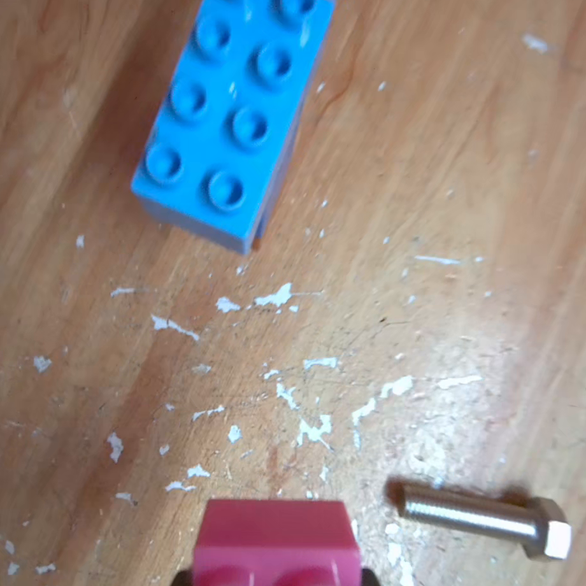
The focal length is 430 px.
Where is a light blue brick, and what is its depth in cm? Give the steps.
Location: (213, 168)
Endpoints: (172, 78), (297, 127)
Size in the image = √((297 - 172)² + (127 - 78)²) = 134 px
Actual size ≈ 3.2 cm
Distance = focal length · actual size / size in the image = 430 · 3.2 / 134 = 10.3 cm
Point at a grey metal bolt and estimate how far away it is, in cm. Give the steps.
Location: (535, 524)
Endpoints: (401, 513), (571, 532)
Size in the image = √((571 - 401)² + (532 - 513)²) = 171 px
Actual size ≈ 6.6 cm
Distance = focal length · actual size / size in the image = 430 · 6.6 / 171 = 16.6 cm
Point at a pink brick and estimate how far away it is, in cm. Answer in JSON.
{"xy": [276, 553], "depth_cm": 7.8}
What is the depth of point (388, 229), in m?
0.189
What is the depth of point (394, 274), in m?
0.189
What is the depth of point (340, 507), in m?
0.093
